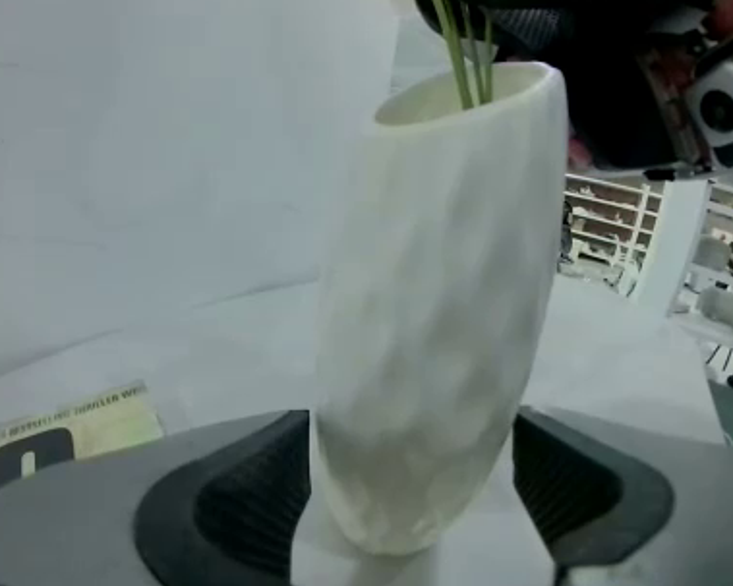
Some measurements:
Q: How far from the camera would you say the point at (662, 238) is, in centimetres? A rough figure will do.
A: 119 cm
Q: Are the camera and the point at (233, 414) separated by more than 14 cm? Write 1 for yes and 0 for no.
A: 1
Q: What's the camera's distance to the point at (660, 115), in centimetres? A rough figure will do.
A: 7 cm
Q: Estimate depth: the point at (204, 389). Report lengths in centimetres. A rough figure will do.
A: 21 cm
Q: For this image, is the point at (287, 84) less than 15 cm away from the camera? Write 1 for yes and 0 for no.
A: 0
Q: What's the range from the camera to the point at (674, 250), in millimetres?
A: 1134 mm
